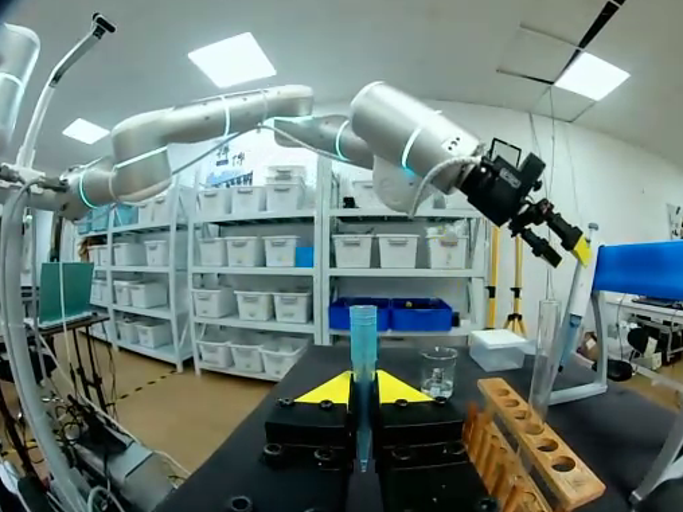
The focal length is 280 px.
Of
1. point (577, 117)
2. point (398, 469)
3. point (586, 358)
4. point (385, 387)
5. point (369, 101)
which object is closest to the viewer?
point (398, 469)

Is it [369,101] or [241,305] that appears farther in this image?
[241,305]

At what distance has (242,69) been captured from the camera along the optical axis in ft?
6.309

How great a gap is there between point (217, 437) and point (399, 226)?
206.9 centimetres

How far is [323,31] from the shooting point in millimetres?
1590

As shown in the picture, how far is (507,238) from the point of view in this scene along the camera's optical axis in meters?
2.243

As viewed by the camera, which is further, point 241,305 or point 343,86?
point 343,86

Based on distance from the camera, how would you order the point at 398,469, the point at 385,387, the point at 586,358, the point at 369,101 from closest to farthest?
the point at 398,469
the point at 385,387
the point at 369,101
the point at 586,358

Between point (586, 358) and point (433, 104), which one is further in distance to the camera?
point (433, 104)

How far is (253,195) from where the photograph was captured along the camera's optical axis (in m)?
2.157

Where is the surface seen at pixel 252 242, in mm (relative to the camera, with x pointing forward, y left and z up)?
(2126, 694, 109)

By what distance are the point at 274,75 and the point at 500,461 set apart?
2771mm

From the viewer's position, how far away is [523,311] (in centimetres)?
220.0

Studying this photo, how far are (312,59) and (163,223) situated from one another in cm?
193.9

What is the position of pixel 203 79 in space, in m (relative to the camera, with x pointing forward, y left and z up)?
(2.031, 1.307, 1.635)

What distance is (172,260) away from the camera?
2194 millimetres

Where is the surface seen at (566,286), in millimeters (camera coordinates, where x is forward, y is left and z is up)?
(2129, -2198, -274)

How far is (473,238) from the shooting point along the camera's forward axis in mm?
2126

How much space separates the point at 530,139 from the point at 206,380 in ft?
12.506

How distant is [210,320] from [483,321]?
2203mm

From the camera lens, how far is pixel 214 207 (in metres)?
2.194

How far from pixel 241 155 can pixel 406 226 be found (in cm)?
184.9

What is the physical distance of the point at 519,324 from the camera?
1808mm
